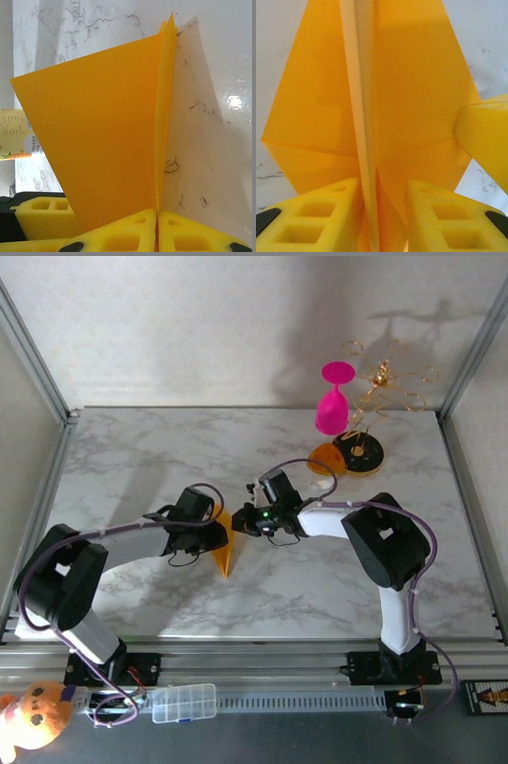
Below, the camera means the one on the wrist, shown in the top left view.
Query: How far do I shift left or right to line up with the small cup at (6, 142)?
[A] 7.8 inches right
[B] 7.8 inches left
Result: [B]
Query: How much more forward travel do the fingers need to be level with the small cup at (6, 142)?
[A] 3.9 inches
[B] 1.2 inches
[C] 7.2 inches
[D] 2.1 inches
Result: [C]
